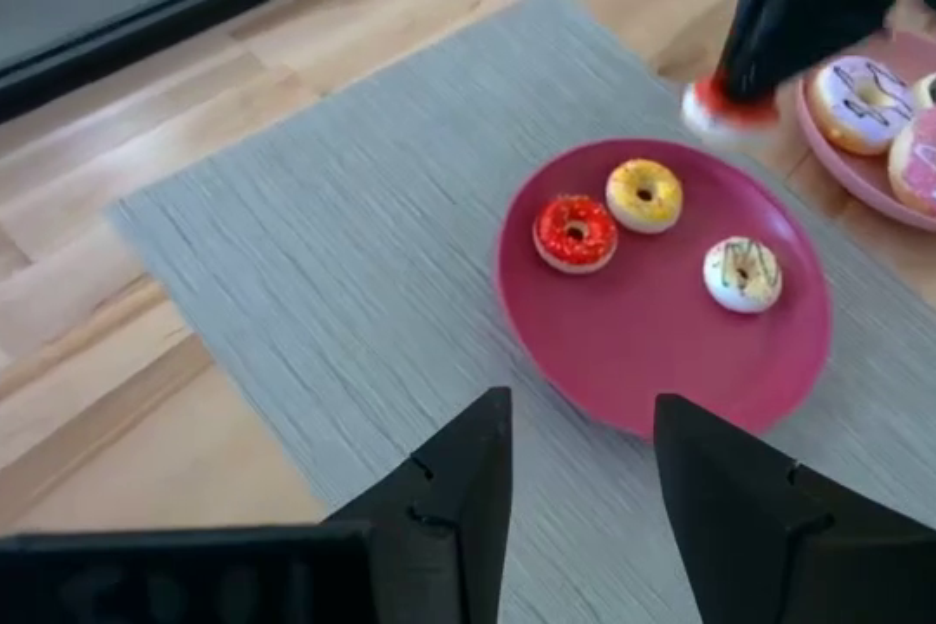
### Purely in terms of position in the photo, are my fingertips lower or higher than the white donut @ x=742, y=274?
In the photo, the fingertips appear lower than the white donut @ x=742, y=274.

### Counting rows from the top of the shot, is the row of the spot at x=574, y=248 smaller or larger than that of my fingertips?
The row number is smaller for the spot at x=574, y=248.

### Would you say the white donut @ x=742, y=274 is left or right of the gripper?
To reach the white donut @ x=742, y=274, the hand has to go right.

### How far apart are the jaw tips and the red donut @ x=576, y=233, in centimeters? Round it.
Measured from the fingertips, the red donut @ x=576, y=233 is 25cm away.

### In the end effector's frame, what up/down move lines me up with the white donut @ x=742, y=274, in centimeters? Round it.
For the arm to point straight at the white donut @ x=742, y=274, its up/down shift in the tool frame is 4cm down.

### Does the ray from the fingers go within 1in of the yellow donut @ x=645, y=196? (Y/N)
N

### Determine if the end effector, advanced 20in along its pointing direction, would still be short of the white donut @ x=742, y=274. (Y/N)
N

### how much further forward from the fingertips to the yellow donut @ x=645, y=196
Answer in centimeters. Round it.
Depth-wise, along the approach, the yellow donut @ x=645, y=196 lies in front of the fingers by 28cm.

